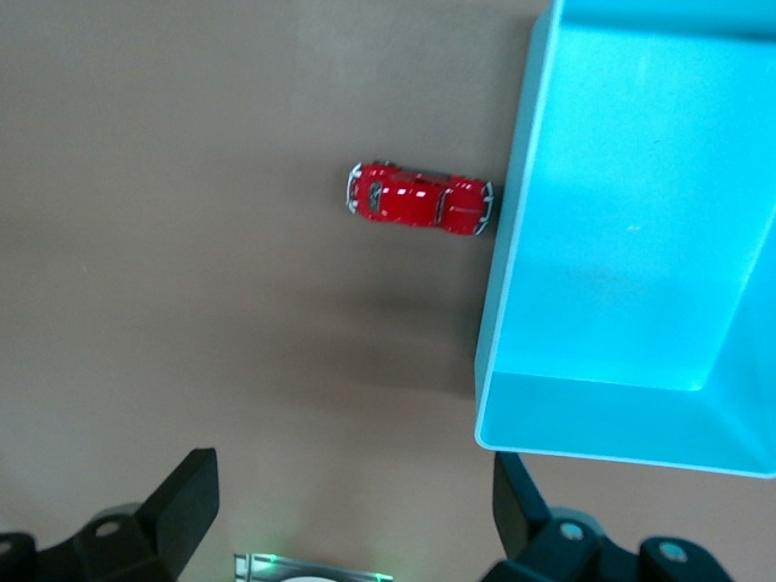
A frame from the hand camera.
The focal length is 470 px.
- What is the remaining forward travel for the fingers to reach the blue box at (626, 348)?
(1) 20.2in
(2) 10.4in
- (2)
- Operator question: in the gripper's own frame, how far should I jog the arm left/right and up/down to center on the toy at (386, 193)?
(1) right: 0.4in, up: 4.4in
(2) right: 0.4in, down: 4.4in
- (1)
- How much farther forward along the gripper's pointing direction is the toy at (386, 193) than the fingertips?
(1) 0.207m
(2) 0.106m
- (1)
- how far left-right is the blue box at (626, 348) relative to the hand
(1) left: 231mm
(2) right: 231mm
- (2)
